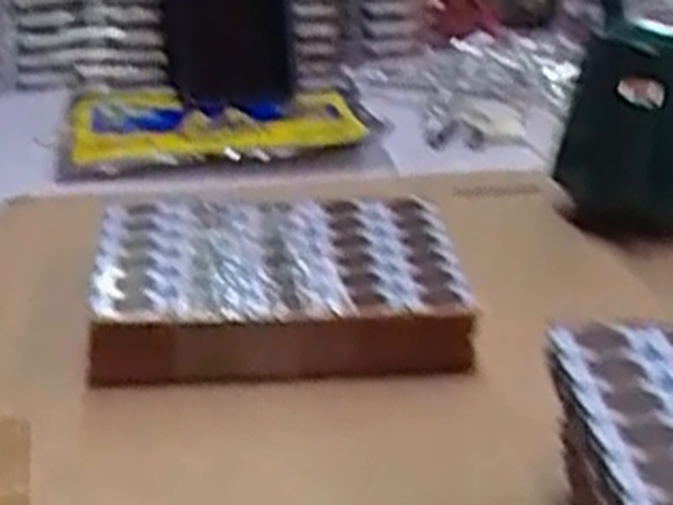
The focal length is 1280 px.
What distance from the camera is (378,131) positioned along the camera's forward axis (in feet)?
2.520

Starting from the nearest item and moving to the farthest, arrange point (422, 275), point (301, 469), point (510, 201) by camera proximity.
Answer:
point (301, 469)
point (422, 275)
point (510, 201)

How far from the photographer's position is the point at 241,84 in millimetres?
824

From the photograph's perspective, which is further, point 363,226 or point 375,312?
point 363,226

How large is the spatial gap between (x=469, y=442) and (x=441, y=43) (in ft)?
1.469

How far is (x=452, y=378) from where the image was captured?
0.507 meters

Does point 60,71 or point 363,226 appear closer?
point 363,226

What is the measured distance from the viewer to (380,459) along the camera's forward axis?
0.468 m

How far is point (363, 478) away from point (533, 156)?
13.10 inches

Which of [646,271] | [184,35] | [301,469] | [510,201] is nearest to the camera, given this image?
[301,469]

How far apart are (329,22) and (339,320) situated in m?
0.451

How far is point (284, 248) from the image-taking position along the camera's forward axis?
0.545m

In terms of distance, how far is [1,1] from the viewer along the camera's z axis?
0.825 m

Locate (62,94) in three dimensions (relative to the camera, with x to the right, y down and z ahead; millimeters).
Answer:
(-176, -101, 823)

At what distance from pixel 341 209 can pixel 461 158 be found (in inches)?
7.88

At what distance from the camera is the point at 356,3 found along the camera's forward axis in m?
0.886

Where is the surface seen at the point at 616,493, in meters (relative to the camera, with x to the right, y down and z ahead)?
(0.074, 0.064, 0.342)

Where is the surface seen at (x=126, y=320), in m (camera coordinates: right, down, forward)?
(-0.080, 0.026, 0.492)

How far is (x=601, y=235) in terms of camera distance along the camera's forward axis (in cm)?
63.8

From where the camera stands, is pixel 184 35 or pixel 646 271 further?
pixel 184 35

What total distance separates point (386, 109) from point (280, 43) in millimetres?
83

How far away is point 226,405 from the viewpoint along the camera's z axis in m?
0.496

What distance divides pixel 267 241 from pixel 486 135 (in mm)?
257
